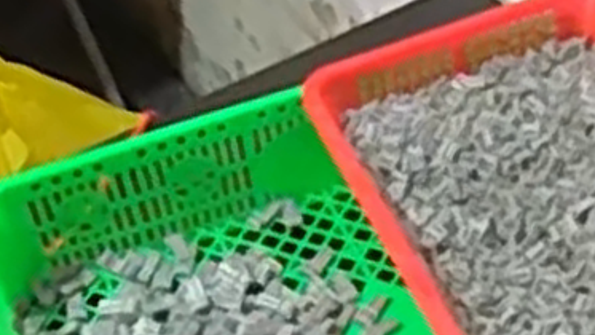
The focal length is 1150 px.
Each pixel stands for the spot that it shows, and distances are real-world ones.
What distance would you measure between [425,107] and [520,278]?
0.447 ft

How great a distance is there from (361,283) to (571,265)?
0.139 m

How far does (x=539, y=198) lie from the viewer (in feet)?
2.349

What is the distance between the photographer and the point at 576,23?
791 millimetres

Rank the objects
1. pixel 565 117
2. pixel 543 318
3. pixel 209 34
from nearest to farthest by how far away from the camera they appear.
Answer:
pixel 543 318
pixel 565 117
pixel 209 34

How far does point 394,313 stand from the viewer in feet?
2.376

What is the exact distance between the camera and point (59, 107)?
4.028 ft

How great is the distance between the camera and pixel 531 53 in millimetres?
791

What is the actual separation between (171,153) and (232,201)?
0.061m

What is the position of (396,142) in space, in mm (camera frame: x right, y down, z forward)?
(64, -16, 742)

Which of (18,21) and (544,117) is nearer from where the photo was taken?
(544,117)

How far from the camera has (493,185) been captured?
0.727m

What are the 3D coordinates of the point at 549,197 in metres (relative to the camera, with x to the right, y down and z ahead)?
(0.158, 0.018, 0.715)

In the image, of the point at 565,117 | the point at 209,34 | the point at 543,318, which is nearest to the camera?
the point at 543,318

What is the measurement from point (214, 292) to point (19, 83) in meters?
0.519

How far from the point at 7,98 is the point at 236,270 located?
50.5cm

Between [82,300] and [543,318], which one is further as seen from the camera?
[82,300]

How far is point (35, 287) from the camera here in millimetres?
758

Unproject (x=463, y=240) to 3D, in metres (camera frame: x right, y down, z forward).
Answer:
(0.102, 0.045, 0.702)

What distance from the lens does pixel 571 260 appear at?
694 mm

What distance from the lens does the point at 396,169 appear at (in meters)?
0.727

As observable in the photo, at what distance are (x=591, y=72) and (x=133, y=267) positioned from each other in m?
0.332
